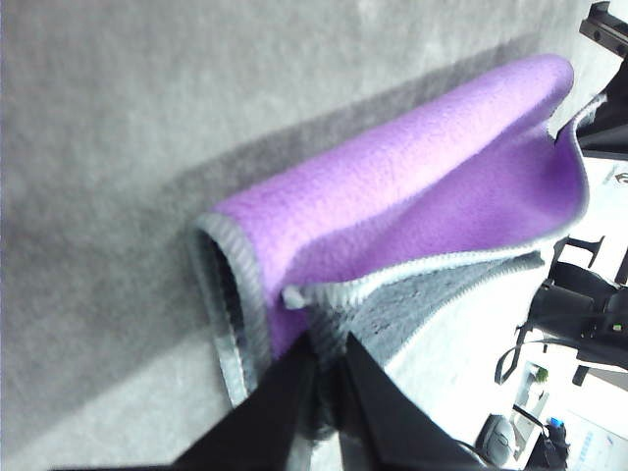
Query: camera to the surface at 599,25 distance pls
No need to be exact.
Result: Around 30 cm
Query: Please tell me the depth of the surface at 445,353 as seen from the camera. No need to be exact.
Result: Around 33 cm
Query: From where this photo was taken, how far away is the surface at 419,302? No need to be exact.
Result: Around 15 cm
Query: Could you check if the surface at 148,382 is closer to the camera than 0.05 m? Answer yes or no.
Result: No
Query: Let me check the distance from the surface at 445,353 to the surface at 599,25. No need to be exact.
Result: Around 25 cm
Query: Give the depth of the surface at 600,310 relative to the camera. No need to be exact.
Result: Around 55 cm
